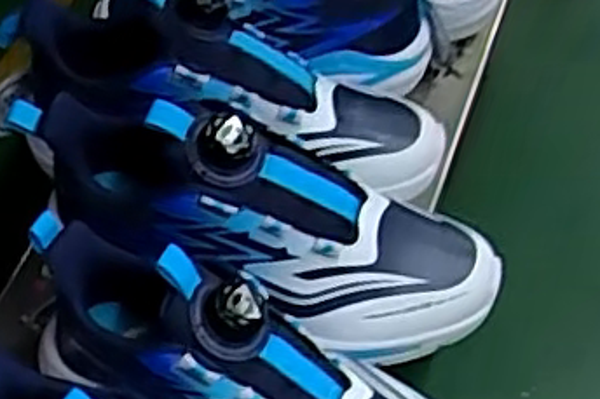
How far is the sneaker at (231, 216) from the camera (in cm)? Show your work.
Edge pixels: (9, 106), (479, 326)
Physical size parallel to the image plane: about 28.9 cm
Size in pixels = sqrt((479 - 9)^2 + (326 - 106)^2) = 519 px
Focal length: about 1010 px
Distance = focal length * physical size / size in pixels = 1010 * 28.9 / 519 = 56.2 cm
